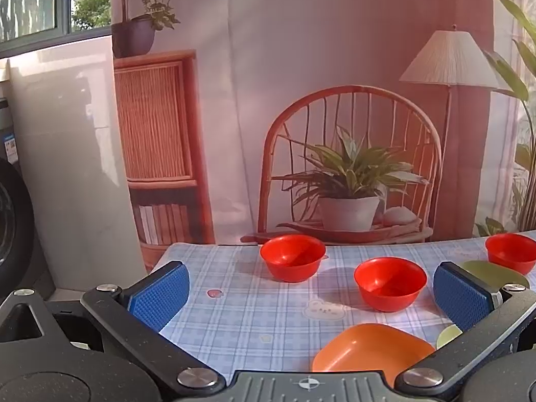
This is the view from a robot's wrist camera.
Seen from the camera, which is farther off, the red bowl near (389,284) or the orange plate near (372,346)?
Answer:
the red bowl
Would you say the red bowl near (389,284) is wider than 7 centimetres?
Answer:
yep
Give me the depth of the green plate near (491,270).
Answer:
62.0 centimetres
